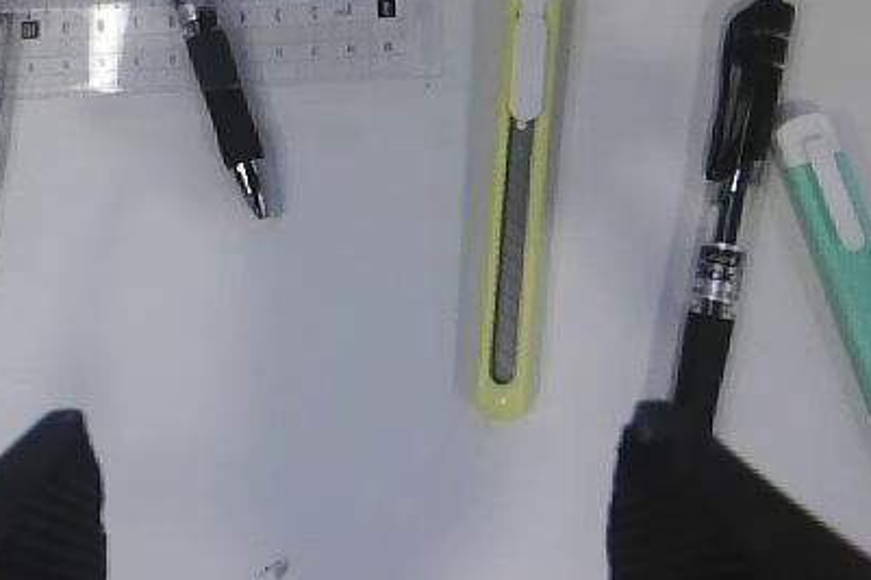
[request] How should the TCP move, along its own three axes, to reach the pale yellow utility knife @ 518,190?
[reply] right 0.049 m, down 0.039 m, forward 0.162 m
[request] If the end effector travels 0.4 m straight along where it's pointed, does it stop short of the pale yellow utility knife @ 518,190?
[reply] nope
